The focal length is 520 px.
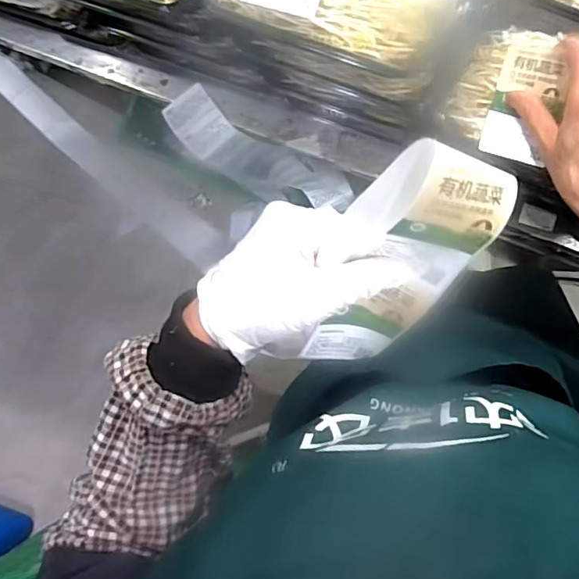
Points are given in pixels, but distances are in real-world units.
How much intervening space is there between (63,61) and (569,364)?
0.697 metres

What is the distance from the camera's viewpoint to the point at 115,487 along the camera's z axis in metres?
0.347

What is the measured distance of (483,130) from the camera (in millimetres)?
396

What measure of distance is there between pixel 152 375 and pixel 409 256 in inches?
6.33

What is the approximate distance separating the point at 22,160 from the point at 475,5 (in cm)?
166.5

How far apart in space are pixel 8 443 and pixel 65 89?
1131 millimetres

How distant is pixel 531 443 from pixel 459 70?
0.308 m

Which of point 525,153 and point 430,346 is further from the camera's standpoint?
point 430,346

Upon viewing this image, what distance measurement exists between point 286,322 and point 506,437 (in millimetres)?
130

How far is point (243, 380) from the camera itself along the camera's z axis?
354 millimetres

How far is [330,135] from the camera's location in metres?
0.619

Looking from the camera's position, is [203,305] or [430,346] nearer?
[203,305]

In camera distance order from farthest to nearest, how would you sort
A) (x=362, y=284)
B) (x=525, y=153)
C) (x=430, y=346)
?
(x=430, y=346)
(x=525, y=153)
(x=362, y=284)

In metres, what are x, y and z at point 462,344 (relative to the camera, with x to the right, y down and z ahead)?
(0.161, 0.050, 0.462)

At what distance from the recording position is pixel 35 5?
56.3 centimetres

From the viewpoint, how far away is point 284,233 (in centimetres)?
29.5

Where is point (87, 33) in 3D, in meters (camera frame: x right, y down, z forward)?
(-0.208, -0.275, 0.578)

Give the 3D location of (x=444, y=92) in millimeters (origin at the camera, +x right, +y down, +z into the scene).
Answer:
(136, -171, 425)

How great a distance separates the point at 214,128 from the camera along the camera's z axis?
2.122 ft

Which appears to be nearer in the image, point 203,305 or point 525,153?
point 203,305

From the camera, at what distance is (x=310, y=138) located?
2.057 feet

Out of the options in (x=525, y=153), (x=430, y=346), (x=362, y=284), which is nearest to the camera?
(x=362, y=284)

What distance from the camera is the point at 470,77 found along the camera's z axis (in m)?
0.406
